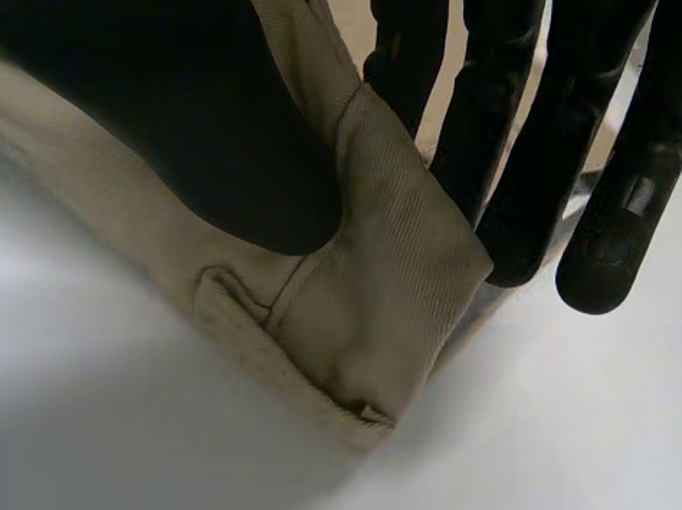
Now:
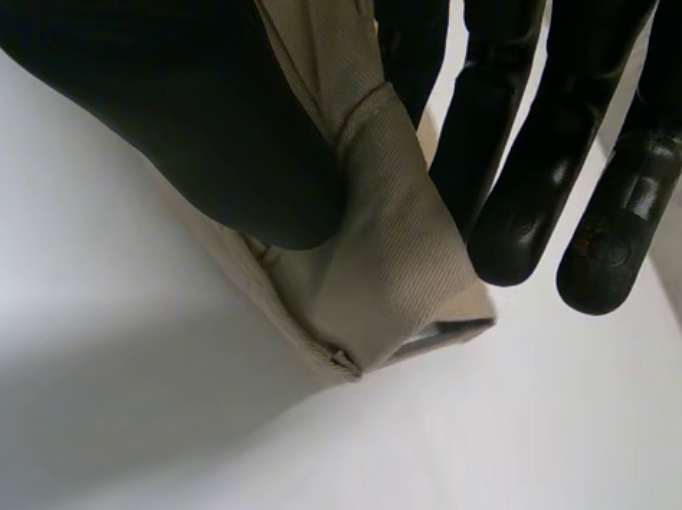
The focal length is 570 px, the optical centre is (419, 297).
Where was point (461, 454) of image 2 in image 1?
out of view
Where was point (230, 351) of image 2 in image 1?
[237, 478]
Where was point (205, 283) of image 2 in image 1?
[171, 345]
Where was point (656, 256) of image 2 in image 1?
out of view
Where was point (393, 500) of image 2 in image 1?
out of view
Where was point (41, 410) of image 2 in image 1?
out of view
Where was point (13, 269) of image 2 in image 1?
out of view
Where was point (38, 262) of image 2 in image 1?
out of view
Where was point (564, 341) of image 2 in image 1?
out of view
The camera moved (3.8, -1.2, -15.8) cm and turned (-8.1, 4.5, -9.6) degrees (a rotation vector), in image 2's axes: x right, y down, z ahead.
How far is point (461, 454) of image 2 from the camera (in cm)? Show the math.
In image 1: out of view, so can't triangulate
Depth ≈ 38.8 cm
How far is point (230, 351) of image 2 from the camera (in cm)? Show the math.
In image 1: (237, 478)
Lens distortion: small
With the camera's turn undone = (237, 478) rotated by (8.1, -4.5, 9.6) degrees = (172, 361)
Disparity in x = 172 - 230 = -58 px
Pixels from centre = 172 - 419 = -247 px
Depth = (focal length · move right - pixels from centre · move ahead) / disparity = (570 · 3.8 - (-247) · (-15.8)) / (-58) = (2166 - 3902.6) / (-58) = -1736.6 / (-58) = 29.9 cm
